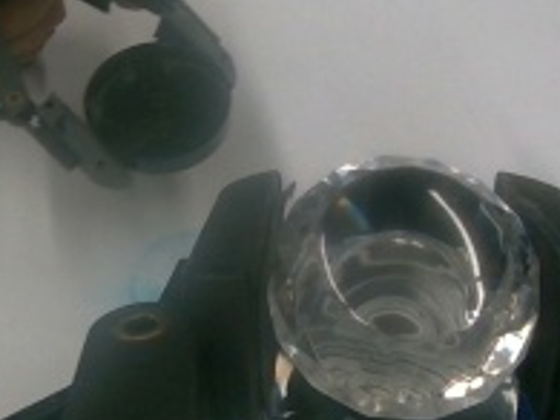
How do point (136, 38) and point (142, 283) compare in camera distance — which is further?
point (136, 38)

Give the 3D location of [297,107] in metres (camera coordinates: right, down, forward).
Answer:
(0.009, -0.052, 0.319)

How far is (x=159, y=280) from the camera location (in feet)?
0.86

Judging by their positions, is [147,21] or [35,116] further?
[147,21]

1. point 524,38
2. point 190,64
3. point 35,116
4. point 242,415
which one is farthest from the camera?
point 524,38

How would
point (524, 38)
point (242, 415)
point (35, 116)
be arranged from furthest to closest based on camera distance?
point (524, 38), point (35, 116), point (242, 415)

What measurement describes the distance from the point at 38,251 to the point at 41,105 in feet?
0.24

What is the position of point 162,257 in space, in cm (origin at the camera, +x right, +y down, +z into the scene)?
(-4.9, 2.0, 26.9)

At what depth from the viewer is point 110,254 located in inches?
10.67

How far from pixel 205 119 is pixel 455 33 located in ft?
0.60

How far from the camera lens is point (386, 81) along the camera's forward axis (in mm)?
328

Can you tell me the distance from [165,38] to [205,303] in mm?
207

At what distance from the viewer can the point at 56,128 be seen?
0.740 ft

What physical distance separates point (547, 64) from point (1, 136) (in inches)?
11.29

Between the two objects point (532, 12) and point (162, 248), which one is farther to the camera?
point (532, 12)

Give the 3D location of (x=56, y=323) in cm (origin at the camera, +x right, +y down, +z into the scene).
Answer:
(-8.7, 4.4, 25.3)

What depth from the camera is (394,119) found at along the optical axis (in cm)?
31.3

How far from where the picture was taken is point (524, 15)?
1.185 ft

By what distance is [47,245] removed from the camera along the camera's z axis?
0.900ft

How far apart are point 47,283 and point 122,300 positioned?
0.105 ft

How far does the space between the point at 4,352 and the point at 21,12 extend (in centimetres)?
13.7

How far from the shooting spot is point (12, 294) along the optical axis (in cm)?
26.1

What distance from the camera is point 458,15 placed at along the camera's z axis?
1.185 ft
